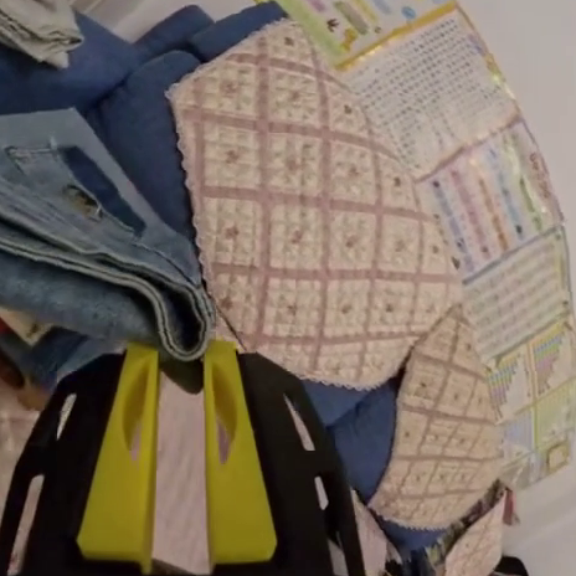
[request] Say the depth of point (193, 518).
[reply] It's 51 cm away.
[request] Has point (242, 234) got more than 200 cm of space between it and the camera? True or false?
[reply] false
[request] Less than 300 cm from the camera: is that where point (410, 306) is? True or false?
[reply] true
[request] What's the difference between how far point (376, 452) is and how far point (90, 54) is from the camera?
[reply] 71 cm, approximately.
[request] Estimate depth: point (437, 135).
[reply] I'd say 159 cm.
[request] Depth of point (467, 433) from the viewer?
[reply] About 159 cm.
